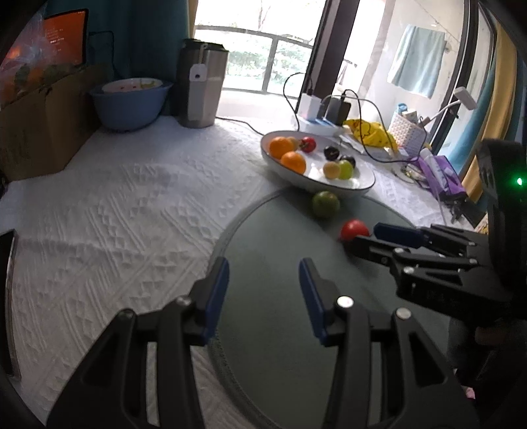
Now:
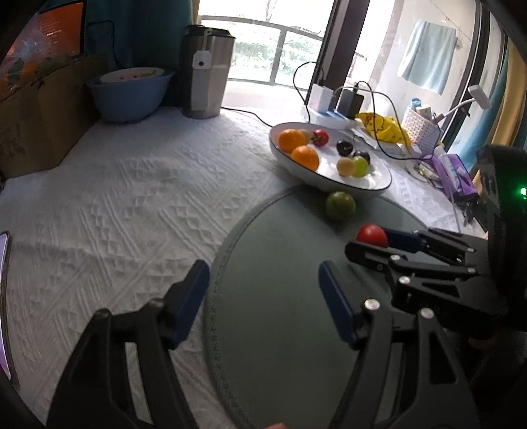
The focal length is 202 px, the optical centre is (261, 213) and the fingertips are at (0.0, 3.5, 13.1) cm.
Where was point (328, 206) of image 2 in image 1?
[314, 204]
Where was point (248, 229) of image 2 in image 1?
[242, 225]
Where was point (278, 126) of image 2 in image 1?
[269, 134]
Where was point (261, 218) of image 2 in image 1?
[254, 216]
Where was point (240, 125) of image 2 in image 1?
[234, 134]
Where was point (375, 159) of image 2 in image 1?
[360, 163]
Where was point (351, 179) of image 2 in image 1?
[337, 181]
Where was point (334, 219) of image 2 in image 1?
[320, 216]
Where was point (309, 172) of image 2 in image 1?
[297, 175]
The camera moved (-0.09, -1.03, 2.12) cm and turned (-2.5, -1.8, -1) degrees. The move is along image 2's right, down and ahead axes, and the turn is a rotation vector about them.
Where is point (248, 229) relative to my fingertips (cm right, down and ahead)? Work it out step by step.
Same point in image 1: (242, 225)
Lens distortion: small
With the camera's turn undone = (242, 225) rotated by (2.5, 1.8, 1) degrees = (248, 216)
Disparity in y = 216 - 229 = -13 px
Pixels from centre = 216 - 213 = 3 px
Depth = (focal length * move down - pixels from centre * move ahead) / disparity = (202 * (-1.03) - 3 * 2.12) / (-13) = (-208.06 - 6.36) / (-13) = -214.42 / (-13) = 16.5 cm
Right of the camera = (x - centre x) * depth / focal length = (248 - 261) * 16.5 / 202 = -1.1 cm
Down from the camera = (y - centre y) * depth / focal length = (229 - 213) * 16.5 / 202 = 1.3 cm
Offset = (right, down, depth) - fingertips = (-1.1, 1.3, 16.5) - (0.0, 3.5, 13.1) = (-1.1, -2.2, 3.4) cm
Between the fingers? no
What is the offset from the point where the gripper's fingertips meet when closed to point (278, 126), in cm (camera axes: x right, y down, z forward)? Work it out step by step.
Same point in image 1: (269, 134)
Lens distortion: small
With the camera's turn undone = (269, 134) rotated by (2.5, 1.8, 1) degrees = (277, 124)
Disparity in y = 124 - 126 = -2 px, too small to triangulate
Depth by eye ≈ 27.2 cm
Right of the camera ≈ 2.5 cm
Down from the camera ≈ -12.5 cm
Offset = (right, down, depth) - fingertips = (2.5, -12.5, 27.2) - (0.0, 3.5, 13.1) = (2.5, -16.0, 14.1) cm
Between the fingers? no
